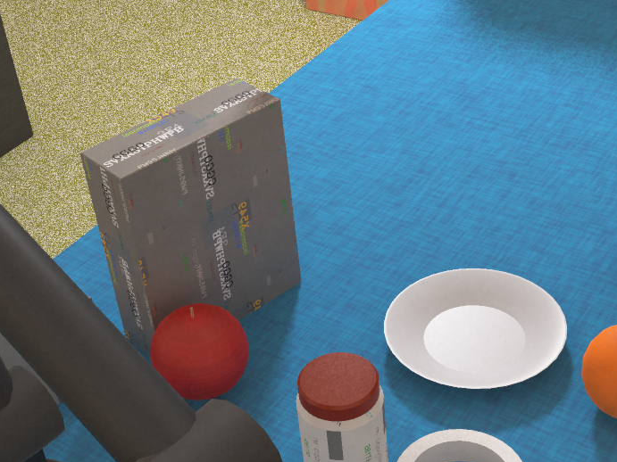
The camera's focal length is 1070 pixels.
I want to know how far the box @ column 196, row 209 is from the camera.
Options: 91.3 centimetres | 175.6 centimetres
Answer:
91.3 centimetres
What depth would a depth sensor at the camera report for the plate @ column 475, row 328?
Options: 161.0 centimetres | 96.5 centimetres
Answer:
96.5 centimetres
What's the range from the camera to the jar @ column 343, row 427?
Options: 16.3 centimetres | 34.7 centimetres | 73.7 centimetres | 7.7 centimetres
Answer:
73.7 centimetres
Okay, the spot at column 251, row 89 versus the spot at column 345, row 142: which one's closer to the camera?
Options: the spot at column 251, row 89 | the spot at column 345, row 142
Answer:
the spot at column 251, row 89
